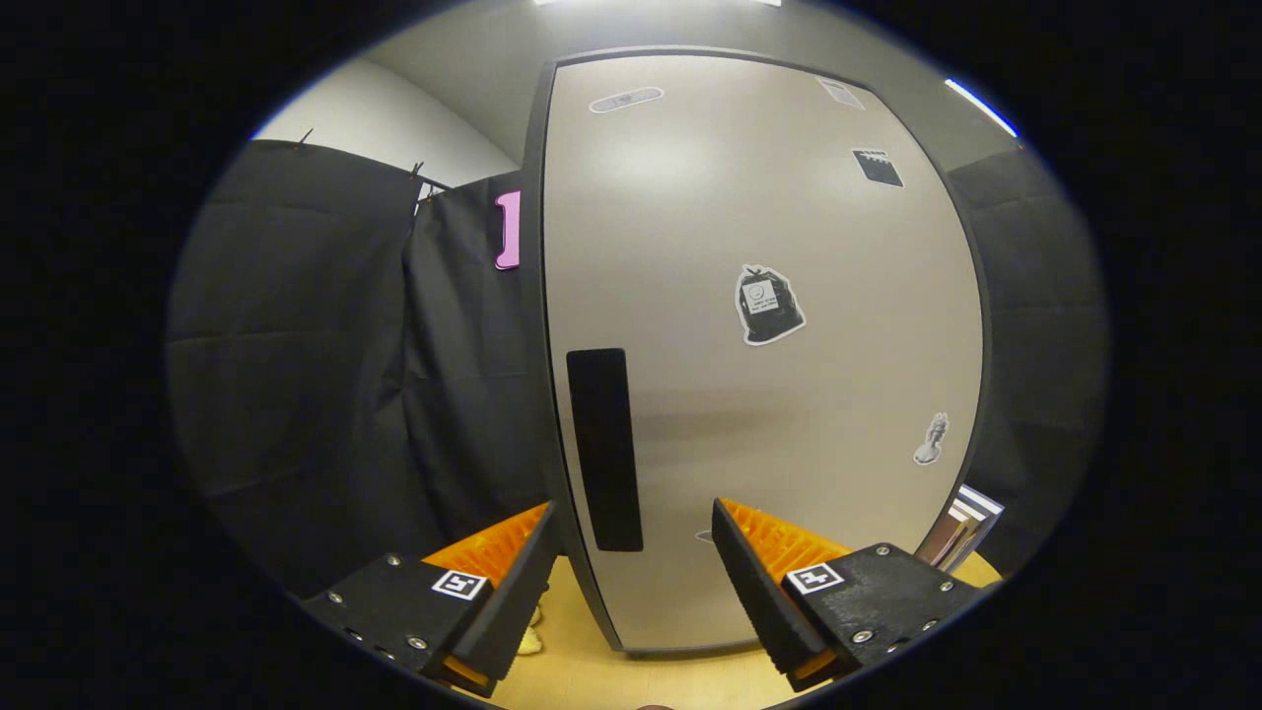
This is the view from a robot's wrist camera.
(1) Test: the dark vertical handle seen at (594, 366) width greater than 0.05 meters? Write 1 for yes and 0 for no.
Solution: 0
(2) depth of the dark vertical handle seen at (594, 366)
Tell me briefly.
Solution: About 0.174 meters from the camera.
